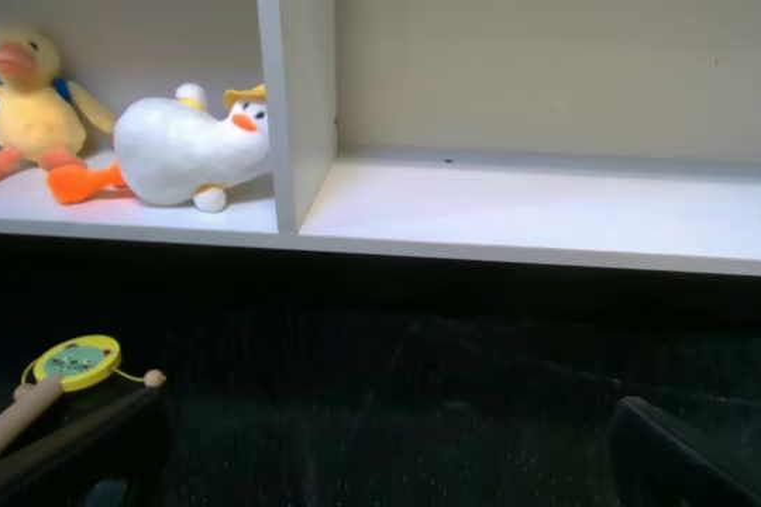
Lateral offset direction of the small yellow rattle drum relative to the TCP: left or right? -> left
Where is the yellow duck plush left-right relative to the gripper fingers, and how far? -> left 30.3 centimeters
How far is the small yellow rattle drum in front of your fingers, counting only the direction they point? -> ~15.6 centimeters
